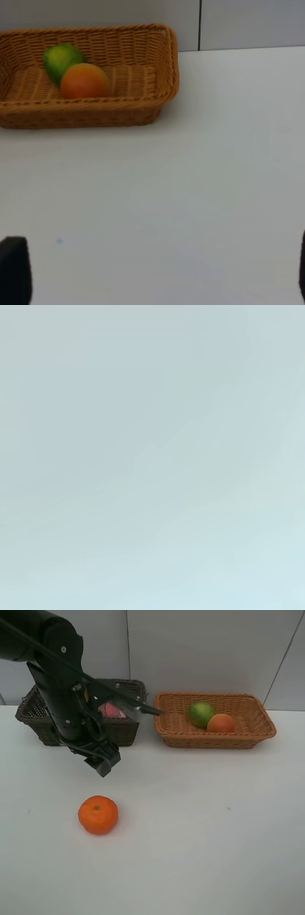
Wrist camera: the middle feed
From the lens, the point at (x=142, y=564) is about 18.6cm away.
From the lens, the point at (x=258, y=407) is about 17.8cm away.
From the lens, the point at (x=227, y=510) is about 18.2cm away.
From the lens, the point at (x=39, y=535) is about 19.0cm away.
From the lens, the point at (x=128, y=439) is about 18.3cm away.
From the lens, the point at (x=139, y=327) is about 17.9cm away.
